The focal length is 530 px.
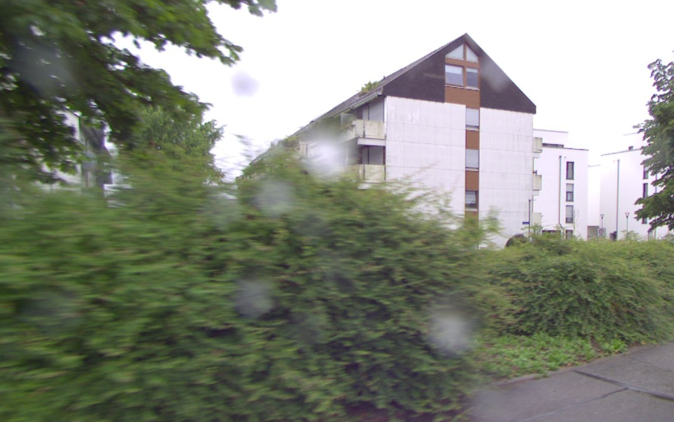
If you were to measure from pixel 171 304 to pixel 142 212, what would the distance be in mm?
873

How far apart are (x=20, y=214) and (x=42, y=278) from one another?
0.39 meters

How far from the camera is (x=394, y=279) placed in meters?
3.98

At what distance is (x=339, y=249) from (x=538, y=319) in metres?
4.25

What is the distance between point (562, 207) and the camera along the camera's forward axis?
70.7 metres

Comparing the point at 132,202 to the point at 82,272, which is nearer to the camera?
the point at 82,272

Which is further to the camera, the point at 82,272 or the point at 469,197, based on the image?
the point at 469,197

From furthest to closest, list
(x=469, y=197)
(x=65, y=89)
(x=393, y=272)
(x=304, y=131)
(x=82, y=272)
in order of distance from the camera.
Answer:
(x=304, y=131)
(x=469, y=197)
(x=65, y=89)
(x=393, y=272)
(x=82, y=272)

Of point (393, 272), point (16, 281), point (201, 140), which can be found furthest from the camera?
point (201, 140)

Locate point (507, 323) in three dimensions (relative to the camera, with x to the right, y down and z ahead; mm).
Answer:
(2400, 1517, 7225)

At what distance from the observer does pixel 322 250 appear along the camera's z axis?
3.78m

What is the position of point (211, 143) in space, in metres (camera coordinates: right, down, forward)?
(-13.51, -7.01, 60.70)

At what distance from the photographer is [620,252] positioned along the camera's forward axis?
829cm

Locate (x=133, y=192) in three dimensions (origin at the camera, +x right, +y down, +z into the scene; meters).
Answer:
(-1.29, -0.11, 3.57)

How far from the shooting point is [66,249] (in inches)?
118

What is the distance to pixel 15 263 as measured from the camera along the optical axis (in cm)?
284

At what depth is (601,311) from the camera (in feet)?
22.2

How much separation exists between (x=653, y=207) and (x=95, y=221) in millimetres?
26963

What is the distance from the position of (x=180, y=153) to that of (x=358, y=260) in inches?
2035

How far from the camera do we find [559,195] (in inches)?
2780

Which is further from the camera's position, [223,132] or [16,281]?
[223,132]

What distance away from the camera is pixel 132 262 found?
10.6 ft

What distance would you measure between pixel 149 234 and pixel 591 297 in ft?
19.0
